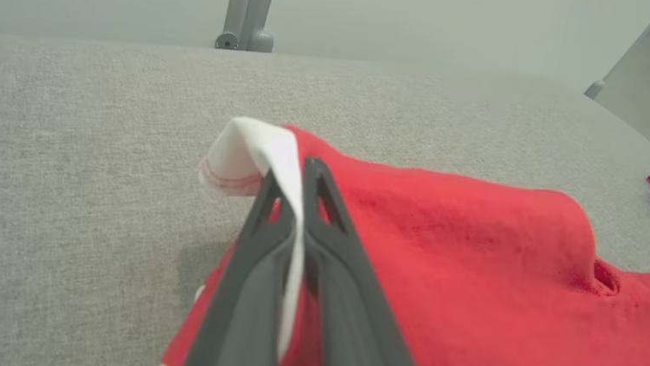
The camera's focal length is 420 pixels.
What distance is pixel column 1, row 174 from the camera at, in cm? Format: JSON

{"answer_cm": 17.9}

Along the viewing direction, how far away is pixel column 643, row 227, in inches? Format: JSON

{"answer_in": 14.0}

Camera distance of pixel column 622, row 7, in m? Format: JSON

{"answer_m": 0.890}

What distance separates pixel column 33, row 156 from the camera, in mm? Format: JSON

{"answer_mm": 191}

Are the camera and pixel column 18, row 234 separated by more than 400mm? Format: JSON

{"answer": false}

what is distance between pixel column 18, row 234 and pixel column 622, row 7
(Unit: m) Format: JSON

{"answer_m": 1.116}

